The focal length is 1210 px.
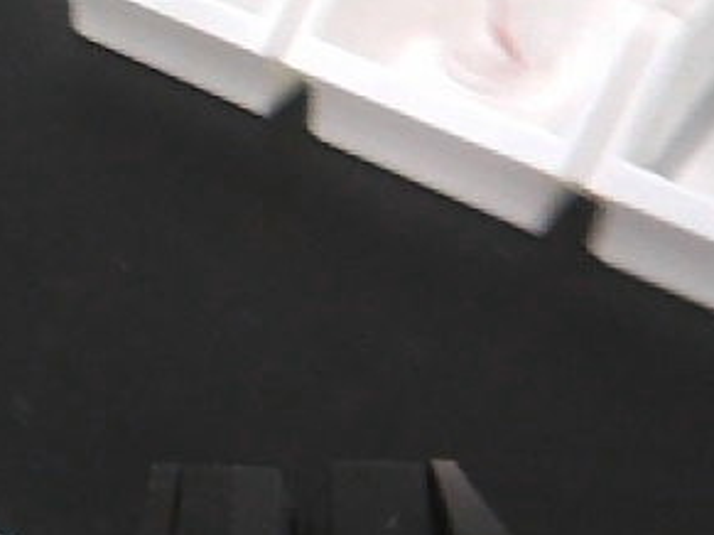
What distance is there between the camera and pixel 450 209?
23.30 inches

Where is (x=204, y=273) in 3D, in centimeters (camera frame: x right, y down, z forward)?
(-6.7, 0.3, 53.8)

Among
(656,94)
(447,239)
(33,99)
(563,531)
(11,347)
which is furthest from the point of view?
(33,99)

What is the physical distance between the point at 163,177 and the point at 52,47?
0.132 m

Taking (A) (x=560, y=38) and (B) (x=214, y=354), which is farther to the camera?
(A) (x=560, y=38)

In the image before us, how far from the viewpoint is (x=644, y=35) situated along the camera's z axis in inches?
20.79

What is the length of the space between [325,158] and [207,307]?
0.415 feet

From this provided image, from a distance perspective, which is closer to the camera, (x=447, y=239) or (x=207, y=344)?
(x=207, y=344)

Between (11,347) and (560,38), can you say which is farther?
(560,38)

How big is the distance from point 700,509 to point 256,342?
0.609 ft

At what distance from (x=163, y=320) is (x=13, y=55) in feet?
0.737

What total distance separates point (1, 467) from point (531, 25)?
373 millimetres

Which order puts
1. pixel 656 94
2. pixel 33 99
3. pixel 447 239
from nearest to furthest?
pixel 656 94, pixel 447 239, pixel 33 99

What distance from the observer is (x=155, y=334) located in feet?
1.658

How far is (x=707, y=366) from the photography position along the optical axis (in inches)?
20.94

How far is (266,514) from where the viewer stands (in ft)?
0.326

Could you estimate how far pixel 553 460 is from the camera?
48.3cm

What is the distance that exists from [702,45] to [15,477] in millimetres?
351

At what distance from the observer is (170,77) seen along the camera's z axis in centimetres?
65.3

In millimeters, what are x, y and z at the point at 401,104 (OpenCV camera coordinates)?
(20, -75, 557)

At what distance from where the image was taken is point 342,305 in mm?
533

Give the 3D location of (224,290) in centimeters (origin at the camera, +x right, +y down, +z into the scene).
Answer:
(-5.8, 1.0, 53.1)

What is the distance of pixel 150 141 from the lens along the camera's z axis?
60.8 cm
